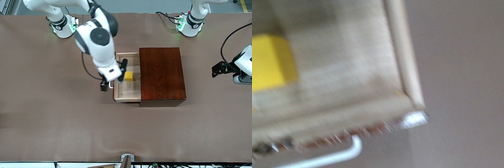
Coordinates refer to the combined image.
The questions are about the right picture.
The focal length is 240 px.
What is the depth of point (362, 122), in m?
0.247
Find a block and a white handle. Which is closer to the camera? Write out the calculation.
Block: pixel (257, 62), depth: about 23.7 cm
White handle: pixel (293, 166), depth: about 41.9 cm
Depths: 23.7 < 41.9
Closer to the camera: block
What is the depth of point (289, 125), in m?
0.279
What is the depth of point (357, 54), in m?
0.291
